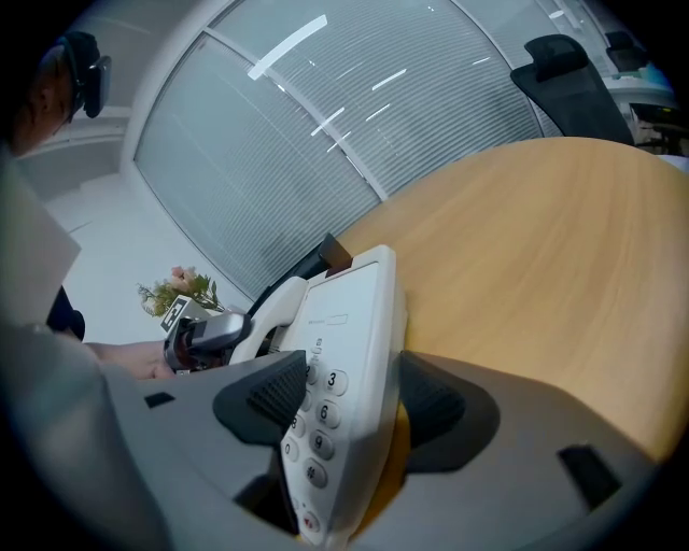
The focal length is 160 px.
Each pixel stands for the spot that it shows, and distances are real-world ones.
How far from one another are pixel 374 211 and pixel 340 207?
173 millimetres

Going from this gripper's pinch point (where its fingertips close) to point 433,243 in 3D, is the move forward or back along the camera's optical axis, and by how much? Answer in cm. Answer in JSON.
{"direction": "forward", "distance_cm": 10.0}

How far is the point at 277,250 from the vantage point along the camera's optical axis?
86.9 centimetres

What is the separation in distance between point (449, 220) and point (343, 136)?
651 millimetres

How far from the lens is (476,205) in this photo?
19.4cm

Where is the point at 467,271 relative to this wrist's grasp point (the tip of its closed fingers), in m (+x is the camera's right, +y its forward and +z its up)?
(0.121, 0.027, 0.054)

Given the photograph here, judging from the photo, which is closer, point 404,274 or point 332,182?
point 404,274

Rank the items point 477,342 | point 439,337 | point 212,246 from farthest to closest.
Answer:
point 212,246 → point 439,337 → point 477,342

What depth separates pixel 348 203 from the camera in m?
0.743

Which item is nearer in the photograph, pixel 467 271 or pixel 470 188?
pixel 467 271

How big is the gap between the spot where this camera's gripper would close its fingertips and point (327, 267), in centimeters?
16.4

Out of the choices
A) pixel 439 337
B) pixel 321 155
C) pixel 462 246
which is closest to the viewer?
pixel 439 337

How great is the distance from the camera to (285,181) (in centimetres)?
69.1

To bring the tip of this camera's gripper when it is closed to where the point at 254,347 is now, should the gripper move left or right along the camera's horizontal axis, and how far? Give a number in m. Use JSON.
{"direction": "left", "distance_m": 0.071}

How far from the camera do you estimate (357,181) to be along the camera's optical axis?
0.689m

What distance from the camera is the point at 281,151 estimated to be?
2.032 feet

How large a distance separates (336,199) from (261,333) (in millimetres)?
726

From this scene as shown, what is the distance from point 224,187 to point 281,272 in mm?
584

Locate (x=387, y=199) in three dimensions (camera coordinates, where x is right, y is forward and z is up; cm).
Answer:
(18.0, 69.0, 33.4)

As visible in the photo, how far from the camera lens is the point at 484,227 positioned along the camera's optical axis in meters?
0.153

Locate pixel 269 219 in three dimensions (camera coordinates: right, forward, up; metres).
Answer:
(-0.407, 0.781, 0.283)

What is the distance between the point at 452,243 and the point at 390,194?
0.625 meters

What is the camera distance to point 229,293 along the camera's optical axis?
3.203ft

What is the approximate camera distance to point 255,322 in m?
0.132

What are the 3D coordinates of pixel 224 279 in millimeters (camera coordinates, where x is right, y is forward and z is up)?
(-843, 961, -43)

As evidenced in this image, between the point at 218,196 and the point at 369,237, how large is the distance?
89.3 centimetres

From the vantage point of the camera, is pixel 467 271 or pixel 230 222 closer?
pixel 467 271
